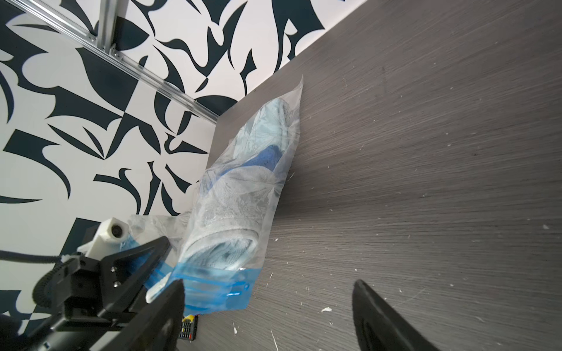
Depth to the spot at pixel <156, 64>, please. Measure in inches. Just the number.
26.3
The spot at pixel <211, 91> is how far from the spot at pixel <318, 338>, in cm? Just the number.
75.3
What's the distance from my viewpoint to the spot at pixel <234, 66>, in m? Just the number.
0.635
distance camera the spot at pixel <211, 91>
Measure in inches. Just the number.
29.3
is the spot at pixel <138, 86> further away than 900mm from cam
No.
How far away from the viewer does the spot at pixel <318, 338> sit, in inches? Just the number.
10.4
